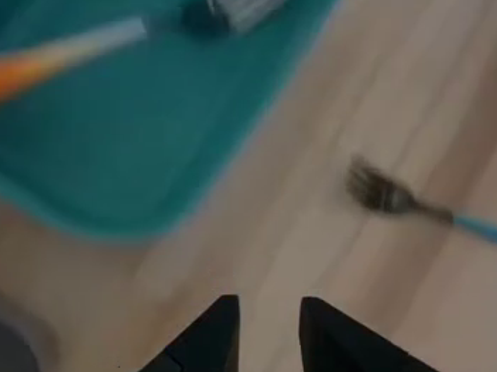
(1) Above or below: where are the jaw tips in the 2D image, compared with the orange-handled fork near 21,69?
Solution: below
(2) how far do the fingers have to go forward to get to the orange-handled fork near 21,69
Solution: 11.7 centimeters
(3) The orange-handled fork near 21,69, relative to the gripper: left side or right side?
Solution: left
